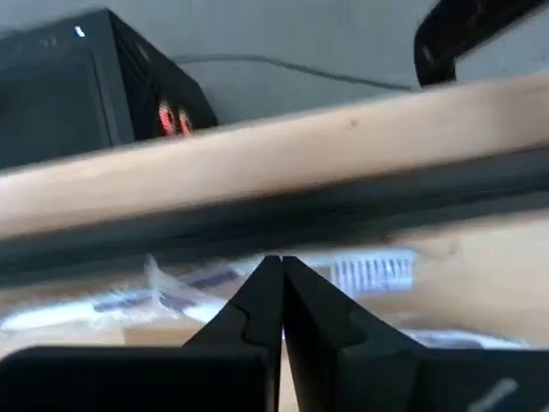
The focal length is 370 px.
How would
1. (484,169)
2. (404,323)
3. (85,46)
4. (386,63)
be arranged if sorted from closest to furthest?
(484,169), (404,323), (85,46), (386,63)

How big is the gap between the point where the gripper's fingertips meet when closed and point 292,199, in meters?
0.027

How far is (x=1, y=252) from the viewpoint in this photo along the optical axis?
5.43 inches

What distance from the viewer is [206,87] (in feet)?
3.141

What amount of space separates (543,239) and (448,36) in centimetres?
10.7

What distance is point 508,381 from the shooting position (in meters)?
0.036

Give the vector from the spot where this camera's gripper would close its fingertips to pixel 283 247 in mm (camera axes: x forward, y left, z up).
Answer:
(19, -1, 5)

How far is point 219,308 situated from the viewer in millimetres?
133

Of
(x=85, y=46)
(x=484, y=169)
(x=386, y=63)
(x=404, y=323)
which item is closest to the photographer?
(x=484, y=169)

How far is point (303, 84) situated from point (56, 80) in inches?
23.98

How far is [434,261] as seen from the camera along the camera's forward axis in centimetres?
14.1

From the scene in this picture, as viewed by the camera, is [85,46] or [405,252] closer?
[405,252]

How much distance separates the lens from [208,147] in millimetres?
136

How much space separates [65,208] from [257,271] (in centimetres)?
9.3

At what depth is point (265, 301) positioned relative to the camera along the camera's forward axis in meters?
0.075

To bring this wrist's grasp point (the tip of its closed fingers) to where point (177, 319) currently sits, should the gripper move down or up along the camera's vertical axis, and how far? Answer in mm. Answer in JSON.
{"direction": "down", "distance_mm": 29}

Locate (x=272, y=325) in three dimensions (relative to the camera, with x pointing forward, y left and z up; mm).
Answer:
(66, 0, -21)

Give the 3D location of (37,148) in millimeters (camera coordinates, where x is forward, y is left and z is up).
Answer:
(486, 329, 80)

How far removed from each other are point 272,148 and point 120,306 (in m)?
0.088

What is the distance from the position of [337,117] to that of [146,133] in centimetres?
43.7

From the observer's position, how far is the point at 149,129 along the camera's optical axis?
1.709 feet

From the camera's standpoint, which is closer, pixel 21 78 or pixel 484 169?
pixel 484 169

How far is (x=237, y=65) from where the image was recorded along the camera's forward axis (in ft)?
3.111

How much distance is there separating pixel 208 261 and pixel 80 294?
63mm

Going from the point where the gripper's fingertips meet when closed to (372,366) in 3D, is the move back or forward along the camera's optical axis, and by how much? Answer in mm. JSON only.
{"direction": "back", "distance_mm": 63}

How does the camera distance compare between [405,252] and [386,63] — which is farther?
[386,63]

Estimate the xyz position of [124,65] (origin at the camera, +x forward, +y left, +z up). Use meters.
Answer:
(0.481, 0.202, 0.188)
